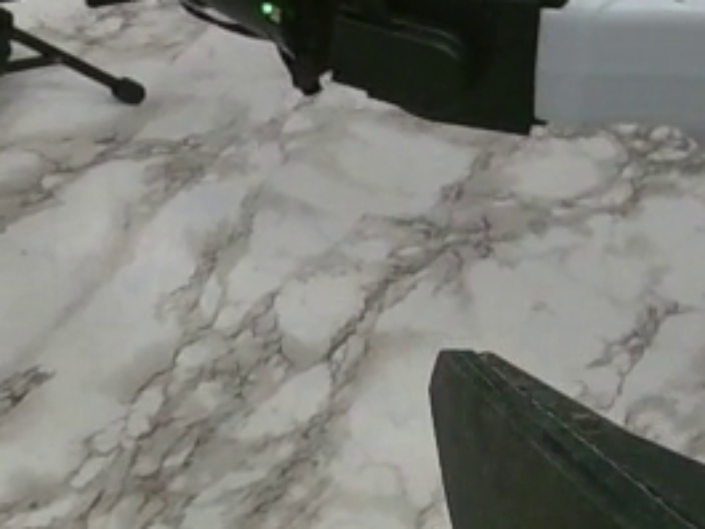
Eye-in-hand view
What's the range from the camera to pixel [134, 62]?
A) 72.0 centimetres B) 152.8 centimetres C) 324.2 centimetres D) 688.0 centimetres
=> A) 72.0 centimetres
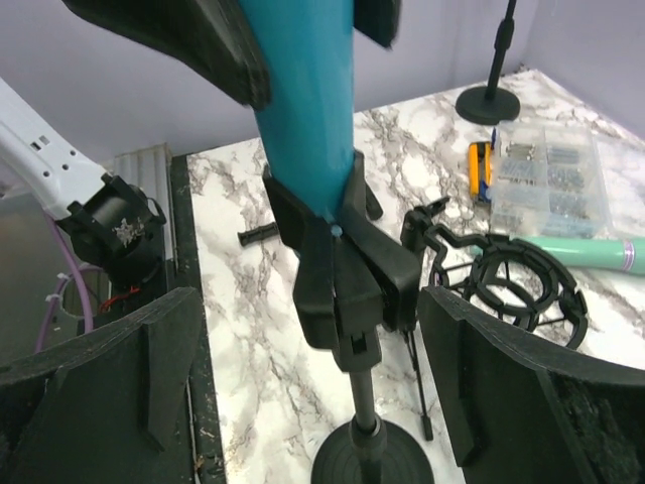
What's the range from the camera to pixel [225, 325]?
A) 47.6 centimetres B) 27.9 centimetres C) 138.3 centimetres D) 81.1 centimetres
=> A) 47.6 centimetres
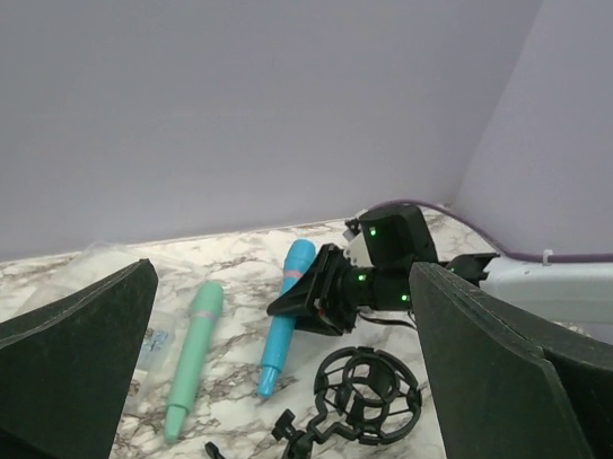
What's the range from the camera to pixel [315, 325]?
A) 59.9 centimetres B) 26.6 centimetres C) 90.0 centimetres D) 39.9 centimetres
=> A) 59.9 centimetres
